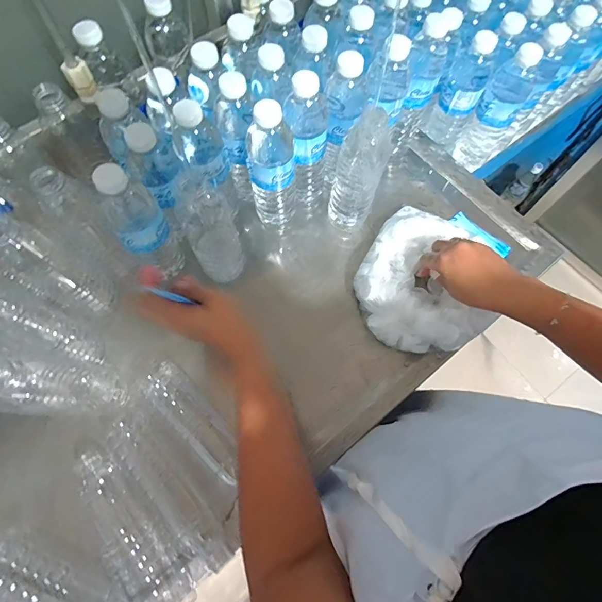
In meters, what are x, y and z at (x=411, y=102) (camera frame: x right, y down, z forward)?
(0.161, -0.288, 0.543)

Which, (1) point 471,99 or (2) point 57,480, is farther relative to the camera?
(1) point 471,99

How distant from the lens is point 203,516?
440mm

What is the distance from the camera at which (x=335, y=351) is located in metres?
0.527

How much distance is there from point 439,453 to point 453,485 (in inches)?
1.89

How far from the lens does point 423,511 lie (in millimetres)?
233

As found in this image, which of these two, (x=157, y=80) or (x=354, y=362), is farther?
(x=354, y=362)

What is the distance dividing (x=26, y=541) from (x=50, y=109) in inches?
19.94

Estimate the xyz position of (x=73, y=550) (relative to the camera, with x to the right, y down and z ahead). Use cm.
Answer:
(-26.8, 29.3, 44.0)

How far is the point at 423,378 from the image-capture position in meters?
0.520

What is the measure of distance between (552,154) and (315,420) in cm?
140.9

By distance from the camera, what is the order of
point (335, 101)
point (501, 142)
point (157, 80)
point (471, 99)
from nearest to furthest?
point (157, 80) < point (335, 101) < point (471, 99) < point (501, 142)

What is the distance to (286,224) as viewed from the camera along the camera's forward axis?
0.596 metres

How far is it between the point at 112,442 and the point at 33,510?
0.451ft

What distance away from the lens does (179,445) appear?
455 mm

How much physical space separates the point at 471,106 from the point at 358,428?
0.518 m

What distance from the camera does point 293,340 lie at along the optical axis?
527mm

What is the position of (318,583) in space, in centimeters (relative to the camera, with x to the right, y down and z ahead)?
(1.3, 21.6, 28.6)

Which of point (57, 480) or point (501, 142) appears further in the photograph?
point (501, 142)

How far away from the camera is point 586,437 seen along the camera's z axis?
0.786 feet

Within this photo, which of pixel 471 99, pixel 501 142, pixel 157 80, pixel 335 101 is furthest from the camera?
pixel 501 142

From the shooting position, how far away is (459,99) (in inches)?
22.69

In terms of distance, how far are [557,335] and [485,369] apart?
3.353 ft
